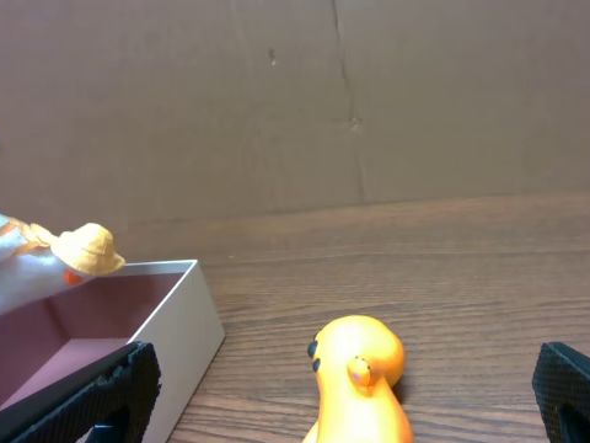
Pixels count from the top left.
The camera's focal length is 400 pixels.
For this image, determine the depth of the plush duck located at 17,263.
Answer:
~0.275 m
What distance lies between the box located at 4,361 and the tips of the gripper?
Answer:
~0.422 m
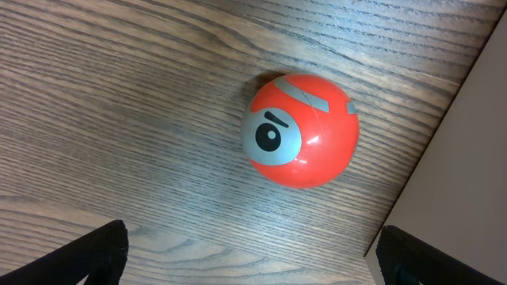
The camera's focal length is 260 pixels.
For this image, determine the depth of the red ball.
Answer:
~0.107 m
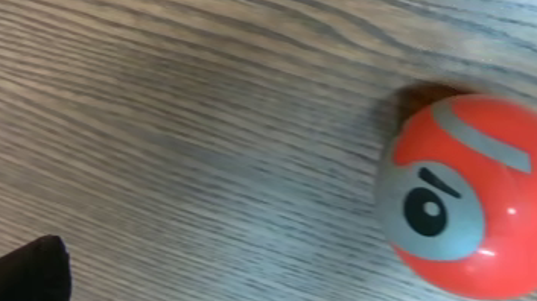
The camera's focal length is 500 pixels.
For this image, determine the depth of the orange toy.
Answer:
~0.120 m
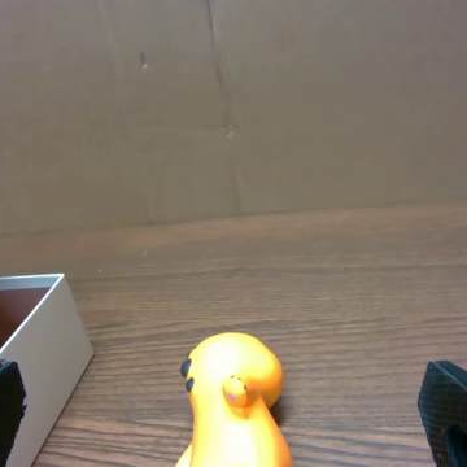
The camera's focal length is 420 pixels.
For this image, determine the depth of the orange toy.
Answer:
~0.277 m
